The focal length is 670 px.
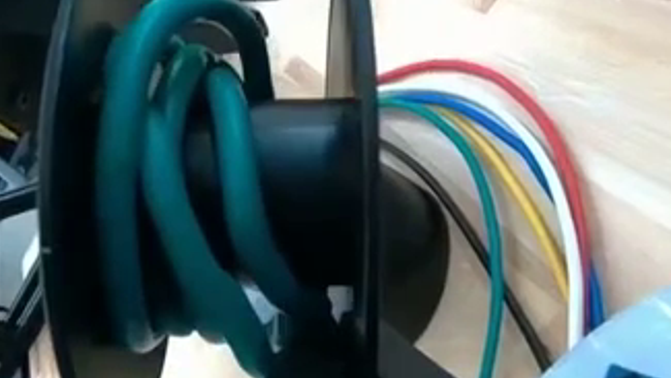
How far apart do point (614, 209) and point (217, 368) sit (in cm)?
25.4

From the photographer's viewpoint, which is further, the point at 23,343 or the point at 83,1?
the point at 23,343

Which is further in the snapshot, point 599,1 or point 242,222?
point 599,1

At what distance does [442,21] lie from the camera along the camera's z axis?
377 mm

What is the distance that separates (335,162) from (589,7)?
9.60 inches

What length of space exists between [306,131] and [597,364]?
3.32 inches

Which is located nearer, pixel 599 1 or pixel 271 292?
pixel 271 292

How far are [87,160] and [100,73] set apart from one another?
0.045ft

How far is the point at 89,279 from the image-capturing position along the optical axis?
0.278 feet

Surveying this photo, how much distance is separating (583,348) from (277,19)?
43.4 centimetres

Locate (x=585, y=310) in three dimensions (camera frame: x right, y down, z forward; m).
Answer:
(0.086, 0.042, 0.236)

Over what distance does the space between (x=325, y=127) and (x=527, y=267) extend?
193 mm

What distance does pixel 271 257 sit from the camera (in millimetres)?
93

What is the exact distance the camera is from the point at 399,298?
30.1cm

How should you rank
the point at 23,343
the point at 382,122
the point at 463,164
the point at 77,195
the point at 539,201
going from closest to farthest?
the point at 77,195, the point at 539,201, the point at 463,164, the point at 382,122, the point at 23,343

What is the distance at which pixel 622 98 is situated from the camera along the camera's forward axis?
271 millimetres

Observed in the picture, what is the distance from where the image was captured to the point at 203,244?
90 mm

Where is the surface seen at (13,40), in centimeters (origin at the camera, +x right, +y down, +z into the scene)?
(-8.2, -3.8, 16.5)

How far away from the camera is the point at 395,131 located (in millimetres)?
368

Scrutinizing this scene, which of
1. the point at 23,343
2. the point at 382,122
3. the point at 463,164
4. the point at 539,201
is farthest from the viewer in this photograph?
the point at 23,343

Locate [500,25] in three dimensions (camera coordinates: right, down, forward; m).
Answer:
(0.080, -0.080, 0.340)

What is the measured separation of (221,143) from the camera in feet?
0.31

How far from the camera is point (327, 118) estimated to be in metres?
0.10
